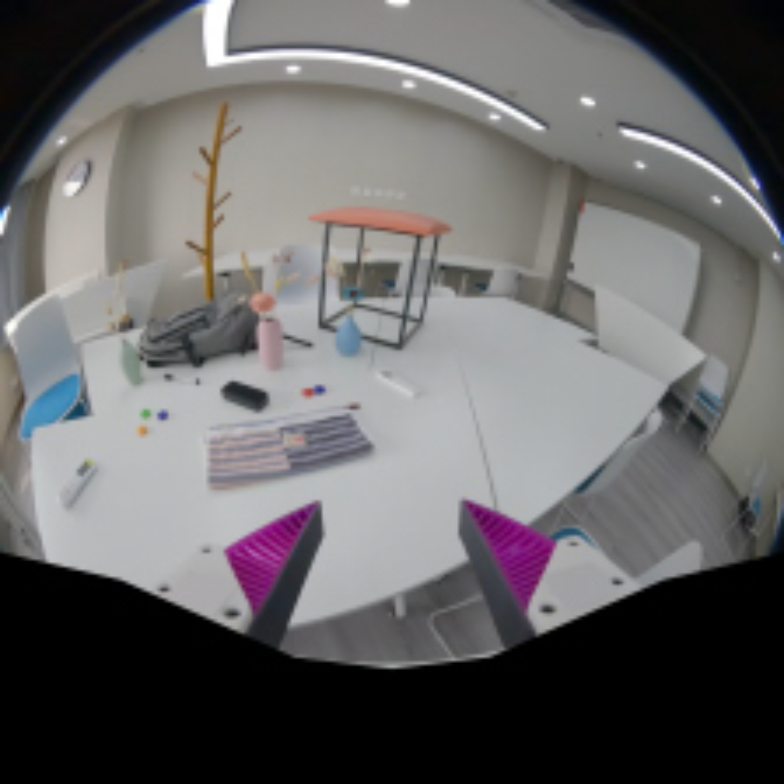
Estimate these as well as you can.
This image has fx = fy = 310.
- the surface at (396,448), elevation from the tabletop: 0.0 centimetres
